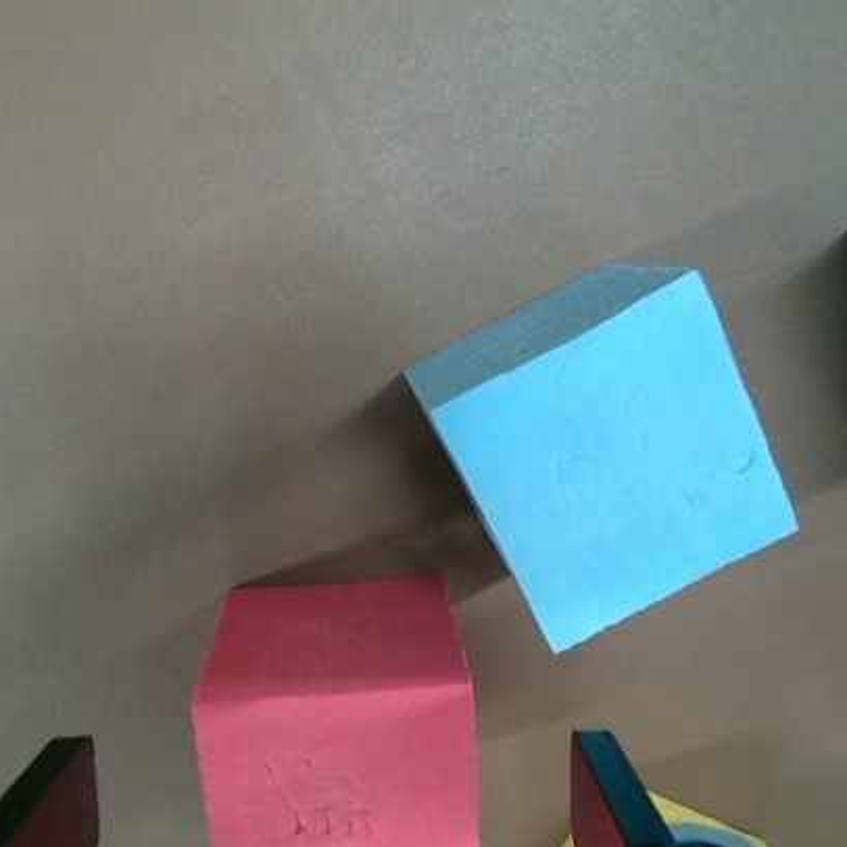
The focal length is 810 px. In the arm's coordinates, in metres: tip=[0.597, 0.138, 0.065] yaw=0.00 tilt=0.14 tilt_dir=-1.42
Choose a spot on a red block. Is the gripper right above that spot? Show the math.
Red block: pixel (334, 772)
Spot straight below the gripper: (335, 714)
Gap right in the picture ≈ 0.000 m
Gap up in the picture ≈ -0.015 m
Picture right, in the arm's axes = (cos(yaw), sin(yaw)) = (cos(0.00), sin(0.00)) = (1.000, 0.000)
Picture up, in the arm's axes = (-sin(yaw), cos(yaw)) = (0.000, 1.000)
Move = gap right · picture right + gap up · picture up = 0.000 · (1.000, 0.000) + (-0.015) · (0.000, 1.000) = (0.000, -0.015) m
Target = tip + move = (0.597, 0.138) + (0.000, -0.015) = (0.597, 0.123) m
Length of the move = √(0.000² + (-0.015)²) = 0.015 m
Lined up (within 0.02 m)? 0.015 < 0.02, so yes
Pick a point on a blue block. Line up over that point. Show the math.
Blue block: pixel (612, 485)
Spot straight below the gripper: (335, 714)
Gap right in the picture ≈ 0.058 m
Gap up in the picture ≈ 0.050 m
Picture right, in the arm's axes = (cos(yaw), sin(yaw)) = (cos(0.00), sin(0.00)) = (1.000, 0.000)
Picture up, in the arm's axes = (-sin(yaw), cos(yaw)) = (0.000, 1.000)
Move = gap right · picture right + gap up · picture up = 0.058 · (1.000, 0.000) + 0.050 · (0.000, 1.000) = (0.058, 0.050) m
Target = tip + move = (0.597, 0.138) + (0.058, 0.050) = (0.655, 0.188) m
Length of the move = √(0.058² + 0.050²) = 0.077 m
Already lined up (within 0.02 m)? 0.077 ≥ 0.02, so no
